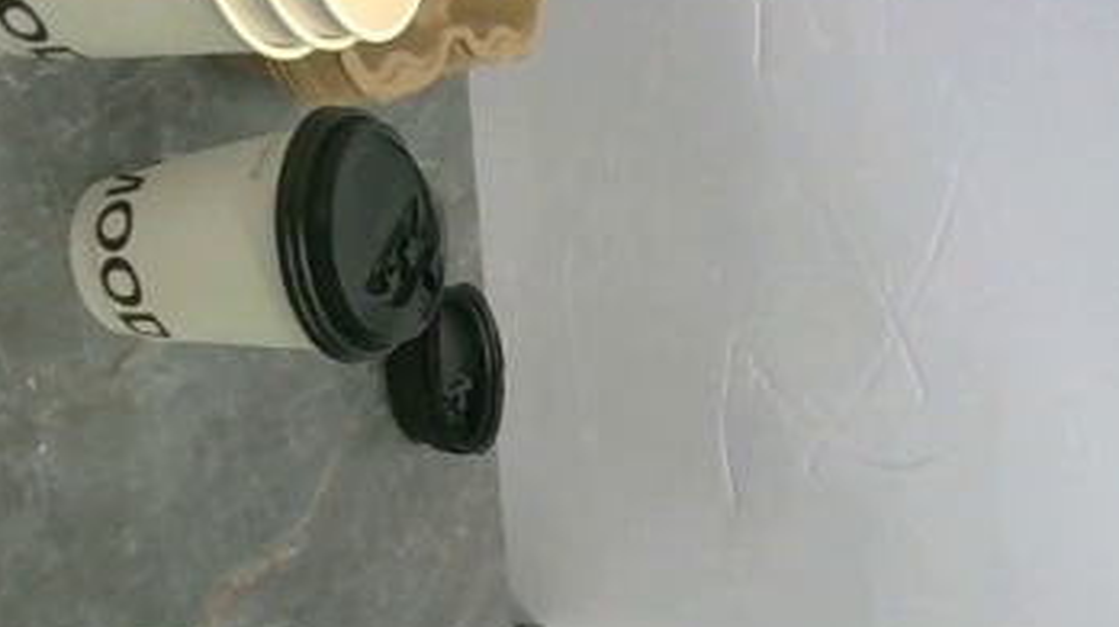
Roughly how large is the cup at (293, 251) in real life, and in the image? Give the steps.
Real size ≈ 13.3 cm
Edge pixels: (96, 314), (436, 206)
Apparent size = √((436 - 96)² + (314 - 206)²) = 357 px
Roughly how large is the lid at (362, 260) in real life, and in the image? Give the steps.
Real size ≈ 8.4 cm
Edge pixels: (347, 111), (372, 357)
Apparent size = √((372 - 347)² + (357 - 111)²) = 247 px
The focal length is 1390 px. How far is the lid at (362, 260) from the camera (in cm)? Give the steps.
Depth = focal length · real size / apparent size = 1390 · 8.4 / 247 = 47.3 cm
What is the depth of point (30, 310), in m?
0.500
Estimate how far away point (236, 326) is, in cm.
49.6
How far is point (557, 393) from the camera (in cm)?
89.2
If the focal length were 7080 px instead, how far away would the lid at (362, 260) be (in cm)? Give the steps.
Depth = focal length · real size / apparent size = 7080 · 8.4 / 247 = 240.8 cm
